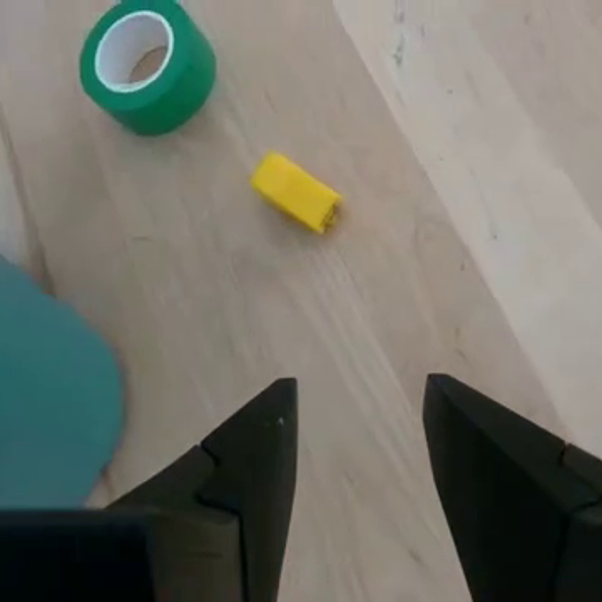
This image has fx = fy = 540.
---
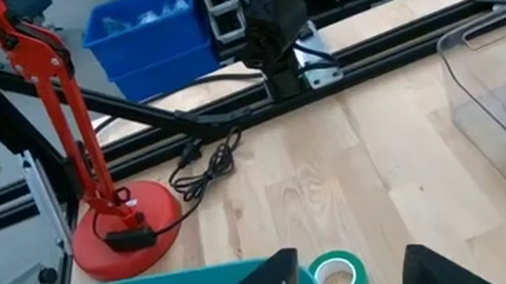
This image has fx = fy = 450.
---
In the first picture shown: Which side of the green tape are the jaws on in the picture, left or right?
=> Right
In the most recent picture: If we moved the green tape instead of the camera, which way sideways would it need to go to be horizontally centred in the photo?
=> Left
